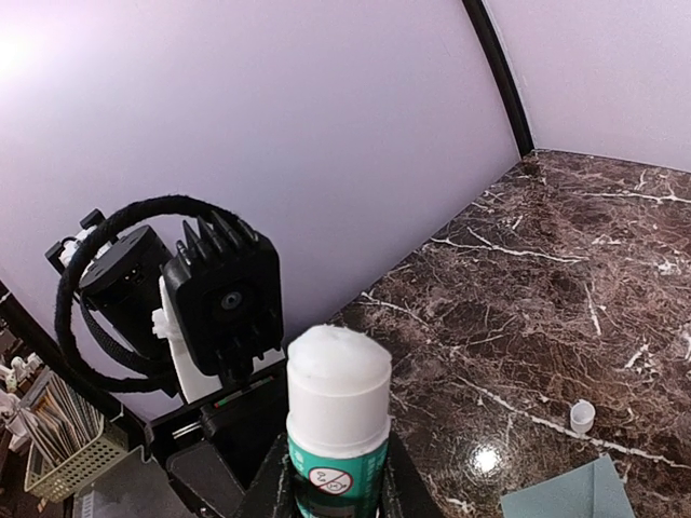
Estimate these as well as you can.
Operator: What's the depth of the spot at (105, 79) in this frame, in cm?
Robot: About 41.1 cm.
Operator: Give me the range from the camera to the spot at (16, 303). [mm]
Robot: The camera is 427 mm from the spot at (16, 303).
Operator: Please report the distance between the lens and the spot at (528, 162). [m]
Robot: I'd estimate 0.692 m.
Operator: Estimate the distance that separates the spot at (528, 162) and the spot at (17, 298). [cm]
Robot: The distance is about 98.0 cm.
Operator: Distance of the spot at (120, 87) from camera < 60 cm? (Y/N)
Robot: Y.
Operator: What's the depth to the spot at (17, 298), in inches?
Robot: Approximately 16.9 in.
